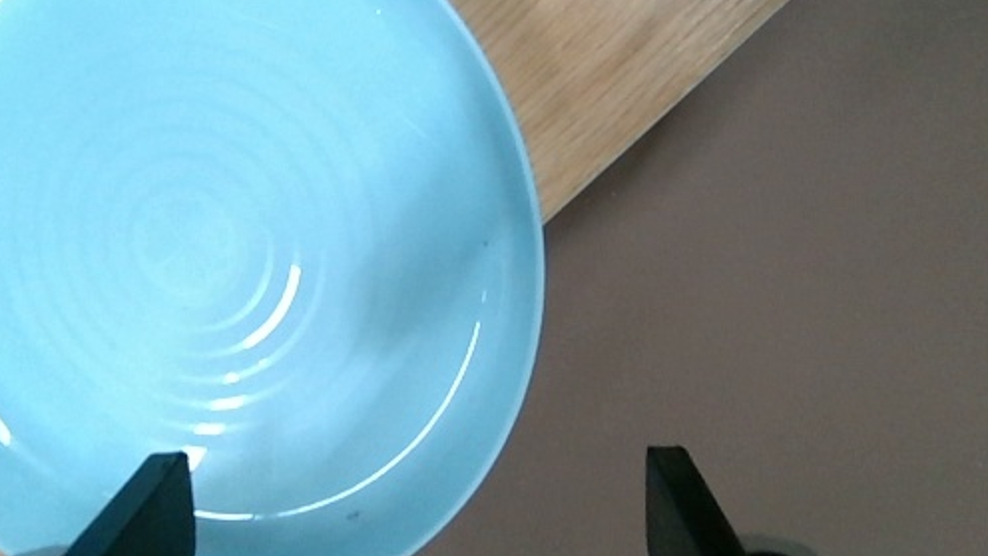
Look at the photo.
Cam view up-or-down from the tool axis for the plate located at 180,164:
up
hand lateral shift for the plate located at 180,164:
left: 6 cm
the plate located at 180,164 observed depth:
19 cm
